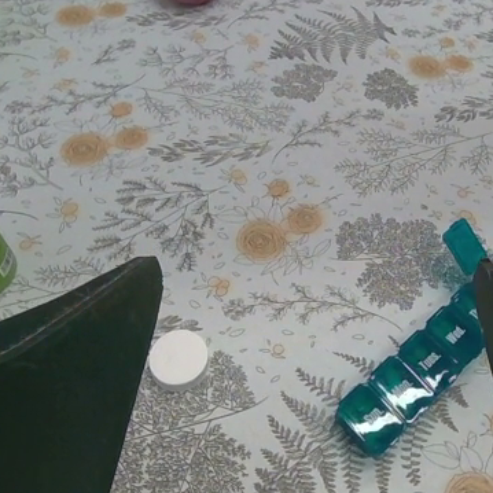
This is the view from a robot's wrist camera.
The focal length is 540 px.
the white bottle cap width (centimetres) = 4.0
